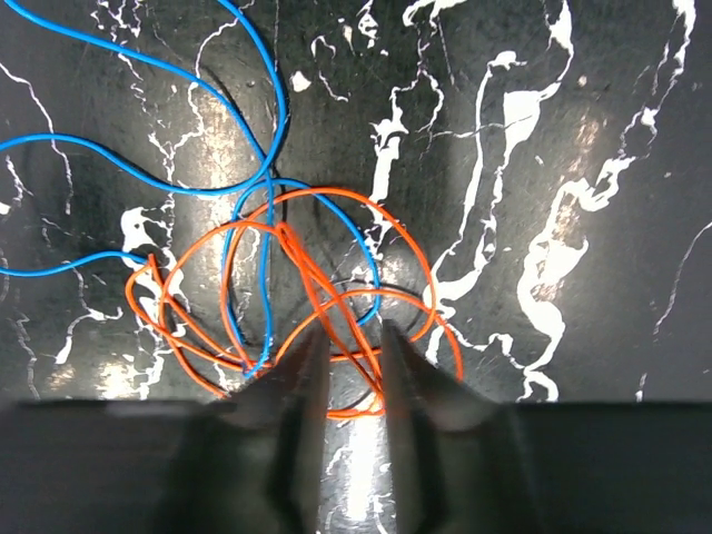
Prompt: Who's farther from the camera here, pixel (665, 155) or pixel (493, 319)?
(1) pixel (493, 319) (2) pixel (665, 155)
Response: (1) pixel (493, 319)

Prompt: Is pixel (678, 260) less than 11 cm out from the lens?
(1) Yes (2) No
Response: (2) No

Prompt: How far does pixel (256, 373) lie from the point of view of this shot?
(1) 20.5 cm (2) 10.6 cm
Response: (1) 20.5 cm

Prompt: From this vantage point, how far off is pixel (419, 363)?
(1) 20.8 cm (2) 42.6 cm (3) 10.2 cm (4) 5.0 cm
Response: (3) 10.2 cm

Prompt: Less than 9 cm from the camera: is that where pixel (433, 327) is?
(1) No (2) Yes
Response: (1) No

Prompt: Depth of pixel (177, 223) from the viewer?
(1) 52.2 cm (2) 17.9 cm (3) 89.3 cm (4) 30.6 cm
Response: (2) 17.9 cm

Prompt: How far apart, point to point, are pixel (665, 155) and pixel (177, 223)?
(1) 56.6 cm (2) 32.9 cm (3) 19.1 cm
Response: (3) 19.1 cm

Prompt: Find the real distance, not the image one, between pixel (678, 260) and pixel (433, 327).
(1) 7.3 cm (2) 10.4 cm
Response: (2) 10.4 cm

